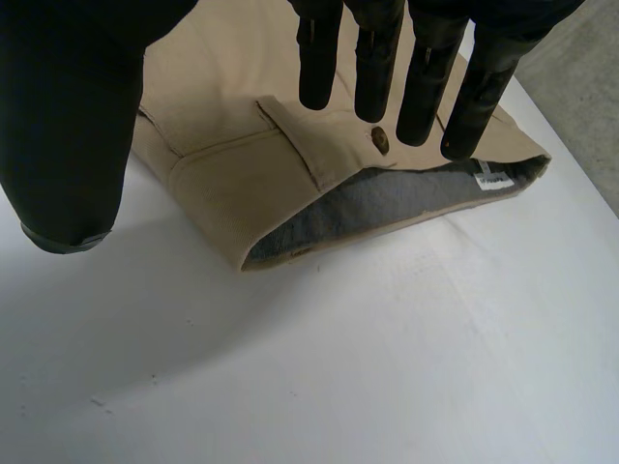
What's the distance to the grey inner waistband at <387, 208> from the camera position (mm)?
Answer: about 226 mm
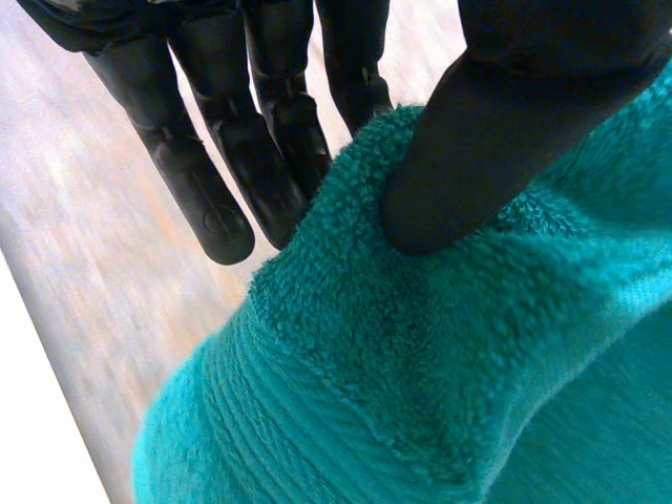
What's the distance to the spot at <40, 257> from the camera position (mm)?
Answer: about 597 mm
